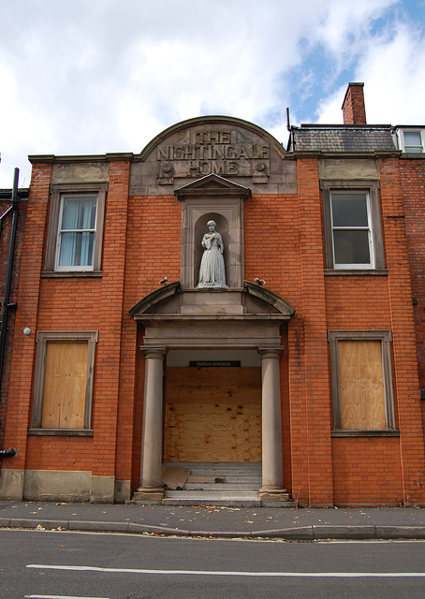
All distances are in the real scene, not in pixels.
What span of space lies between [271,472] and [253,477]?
1.75 metres

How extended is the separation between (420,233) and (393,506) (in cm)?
628

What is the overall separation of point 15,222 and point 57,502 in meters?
6.33

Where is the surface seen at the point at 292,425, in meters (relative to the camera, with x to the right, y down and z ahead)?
(1.64, 2.58, 11.09)

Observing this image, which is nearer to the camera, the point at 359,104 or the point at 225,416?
the point at 225,416

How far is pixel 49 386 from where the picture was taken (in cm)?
1177

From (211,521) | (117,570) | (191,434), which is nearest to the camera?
(117,570)

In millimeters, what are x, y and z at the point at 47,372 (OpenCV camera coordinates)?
(-3612, 1586, 11844)

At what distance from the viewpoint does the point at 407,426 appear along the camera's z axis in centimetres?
1107

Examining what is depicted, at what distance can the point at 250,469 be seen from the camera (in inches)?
501

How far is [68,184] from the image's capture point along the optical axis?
12.7m

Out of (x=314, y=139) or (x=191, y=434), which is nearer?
(x=191, y=434)

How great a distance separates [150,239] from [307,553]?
7481 millimetres

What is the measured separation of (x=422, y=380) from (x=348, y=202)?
434 cm

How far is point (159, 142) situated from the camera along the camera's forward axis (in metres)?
12.7

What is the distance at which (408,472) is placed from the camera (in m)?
10.8

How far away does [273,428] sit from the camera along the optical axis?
10945mm

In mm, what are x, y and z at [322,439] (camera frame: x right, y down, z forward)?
(2228, 2835, 10977)

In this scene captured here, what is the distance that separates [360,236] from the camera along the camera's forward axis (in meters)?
12.3

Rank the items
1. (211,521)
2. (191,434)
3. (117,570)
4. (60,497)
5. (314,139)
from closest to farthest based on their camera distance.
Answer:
(117,570) → (211,521) → (60,497) → (191,434) → (314,139)

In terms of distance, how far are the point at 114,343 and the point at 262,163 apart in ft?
17.4

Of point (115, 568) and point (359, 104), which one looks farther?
point (359, 104)

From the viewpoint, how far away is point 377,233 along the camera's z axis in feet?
39.9
